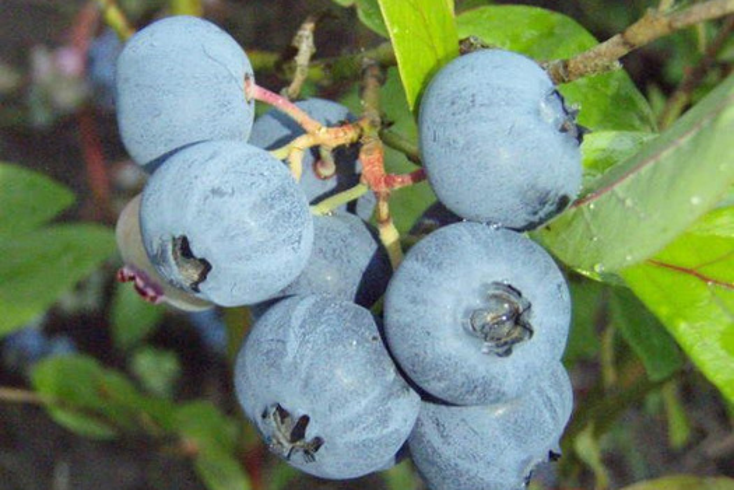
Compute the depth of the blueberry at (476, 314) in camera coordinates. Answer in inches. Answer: about 5.1in
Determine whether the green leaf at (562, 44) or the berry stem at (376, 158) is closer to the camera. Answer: the berry stem
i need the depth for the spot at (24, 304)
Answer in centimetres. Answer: about 21.4cm
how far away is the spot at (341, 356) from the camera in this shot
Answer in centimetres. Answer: about 13.4cm
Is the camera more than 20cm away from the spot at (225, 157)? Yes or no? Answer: no
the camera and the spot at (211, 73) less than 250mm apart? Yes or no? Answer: yes
